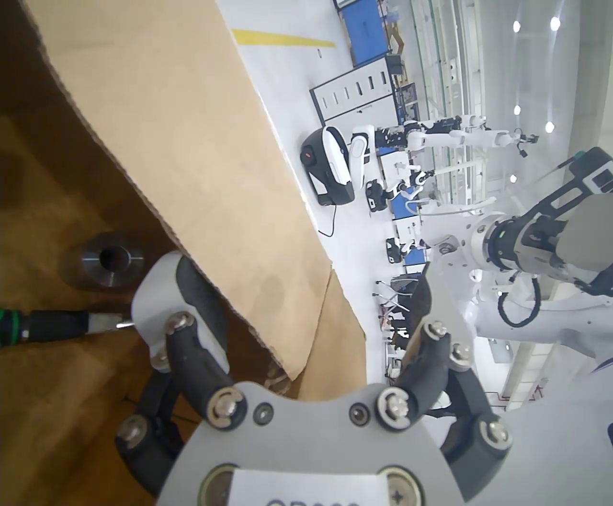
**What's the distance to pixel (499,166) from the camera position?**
7.12 m

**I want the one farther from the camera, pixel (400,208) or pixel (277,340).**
pixel (400,208)

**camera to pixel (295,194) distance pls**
0.18 m

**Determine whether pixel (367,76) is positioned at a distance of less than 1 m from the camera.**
no

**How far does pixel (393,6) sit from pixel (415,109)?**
2.60 m

